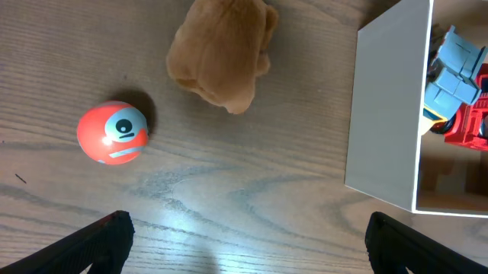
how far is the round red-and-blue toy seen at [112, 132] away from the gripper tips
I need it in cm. About 16.3 centimetres from the round red-and-blue toy seen at [112, 132].
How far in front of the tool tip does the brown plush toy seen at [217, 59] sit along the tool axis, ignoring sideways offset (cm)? 13.7 centimetres or so.
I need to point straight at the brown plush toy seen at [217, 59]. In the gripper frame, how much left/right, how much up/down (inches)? In the gripper's own frame, pointing the fingers straight at the brown plush toy seen at [217, 59] calls for a shift of 0.9 inches to the left and 1.6 inches up.
